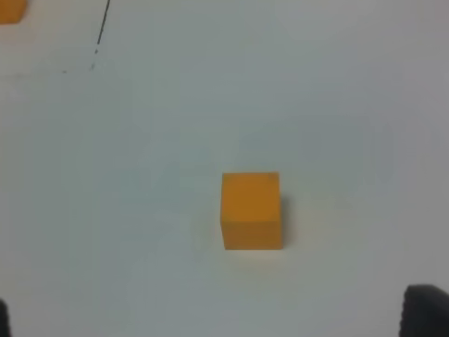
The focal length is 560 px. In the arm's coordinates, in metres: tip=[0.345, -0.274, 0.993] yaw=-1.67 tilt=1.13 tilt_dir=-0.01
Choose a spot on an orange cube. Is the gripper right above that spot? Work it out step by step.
Orange cube: pixel (251, 211)
Where the gripper would land: below the picture
Gap right in the picture ≈ 0.019 m
Gap up in the picture ≈ 0.177 m
Picture right, in the arm's axes = (cos(yaw), sin(yaw)) = (cos(-1.67), sin(-1.67)) = (-0.099, -0.995)
Picture up, in the arm's axes = (-sin(yaw), cos(yaw)) = (0.995, -0.099)
Move = gap right · picture right + gap up · picture up = 0.019 · (-0.099, -0.995) + 0.177 · (0.995, -0.099) = (0.174, -0.036) m
Target = tip + move = (0.345, -0.274) + (0.174, -0.036) = (0.519, -0.310) m
Length of the move = √(0.174² + (-0.036)²) = 0.178 m
Lined up (within 0.02 m)? 0.178 ≥ 0.02, so no
